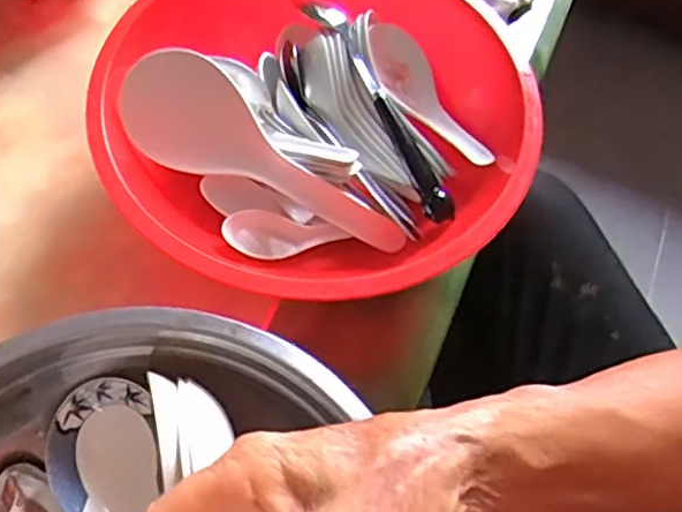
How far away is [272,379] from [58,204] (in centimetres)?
19.6

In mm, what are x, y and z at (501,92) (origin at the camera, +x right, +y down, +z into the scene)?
(99, -101, 423)

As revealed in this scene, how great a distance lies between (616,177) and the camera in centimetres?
143.2

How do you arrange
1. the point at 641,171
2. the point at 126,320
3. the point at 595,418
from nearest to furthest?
1. the point at 595,418
2. the point at 126,320
3. the point at 641,171

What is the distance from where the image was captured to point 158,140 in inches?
15.36

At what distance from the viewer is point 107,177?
34.8 cm

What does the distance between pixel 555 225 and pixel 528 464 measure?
0.28 metres

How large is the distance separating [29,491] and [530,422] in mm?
232

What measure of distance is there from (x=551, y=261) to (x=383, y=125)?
16.7 centimetres

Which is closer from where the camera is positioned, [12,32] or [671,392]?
[671,392]

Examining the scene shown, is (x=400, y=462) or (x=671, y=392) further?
(x=671, y=392)

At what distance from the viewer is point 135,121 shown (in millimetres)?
389

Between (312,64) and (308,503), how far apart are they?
0.916ft

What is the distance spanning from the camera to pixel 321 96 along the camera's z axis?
424 mm

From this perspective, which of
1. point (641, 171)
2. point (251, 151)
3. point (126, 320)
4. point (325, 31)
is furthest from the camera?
point (641, 171)

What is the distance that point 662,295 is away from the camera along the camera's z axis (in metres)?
1.00

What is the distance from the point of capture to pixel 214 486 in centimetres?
23.7

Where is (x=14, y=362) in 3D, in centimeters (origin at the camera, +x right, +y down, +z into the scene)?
(-15.3, 5.0, 31.5)

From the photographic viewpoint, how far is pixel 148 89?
386mm

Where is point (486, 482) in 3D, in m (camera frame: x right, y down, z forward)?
(0.051, 0.079, 0.254)

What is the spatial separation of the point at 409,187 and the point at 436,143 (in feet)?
0.12

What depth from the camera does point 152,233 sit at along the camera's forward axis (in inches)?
13.29

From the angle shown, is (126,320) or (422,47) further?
(422,47)
